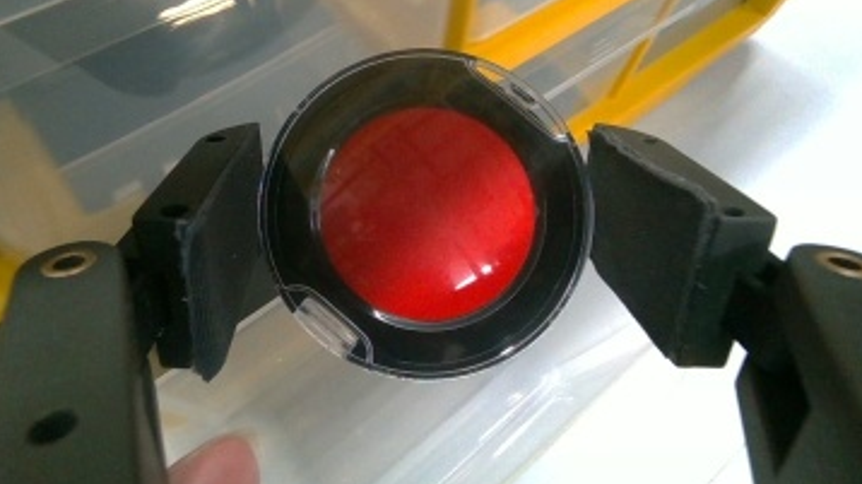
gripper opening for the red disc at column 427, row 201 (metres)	0.04
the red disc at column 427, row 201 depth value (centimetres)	9
